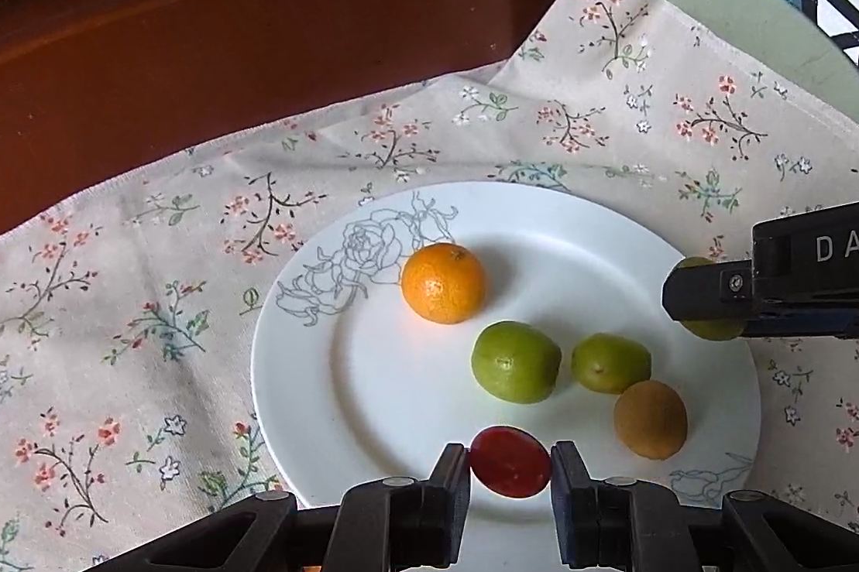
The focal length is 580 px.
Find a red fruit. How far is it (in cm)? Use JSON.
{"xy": [509, 463], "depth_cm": 14.0}
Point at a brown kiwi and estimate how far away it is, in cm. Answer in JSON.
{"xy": [651, 419], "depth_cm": 19.5}
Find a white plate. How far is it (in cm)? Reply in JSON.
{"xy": [297, 371], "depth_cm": 19.9}
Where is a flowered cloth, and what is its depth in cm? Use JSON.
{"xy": [87, 325], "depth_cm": 20.5}
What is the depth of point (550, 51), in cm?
35.1
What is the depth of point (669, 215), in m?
0.312
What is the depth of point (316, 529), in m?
0.093
